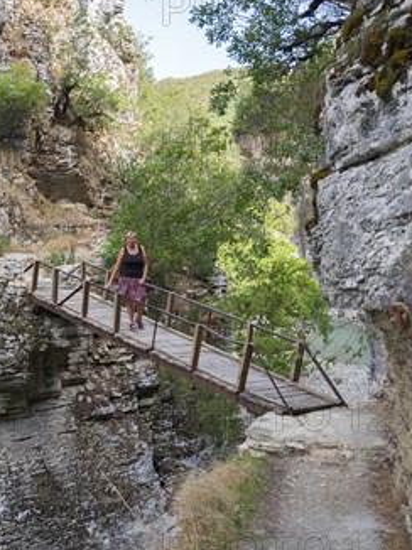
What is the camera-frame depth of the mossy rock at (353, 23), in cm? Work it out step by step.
Edge pixels: (361, 10), (342, 40)
True span across the view ≈ 39.6 cm
Span in pixels = √((361 - 342)² + (40 - 10)²) = 36 px
Focal length ≈ 640 px
Distance from the camera = focal length · true span / span in pixels = 640 · 39.6 / 36 = 704.0 cm
